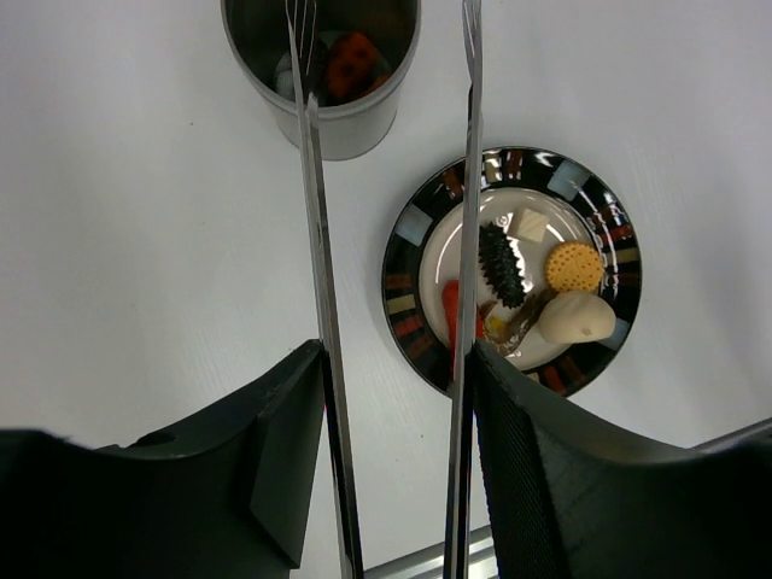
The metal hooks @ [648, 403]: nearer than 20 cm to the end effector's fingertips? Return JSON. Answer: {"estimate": null}
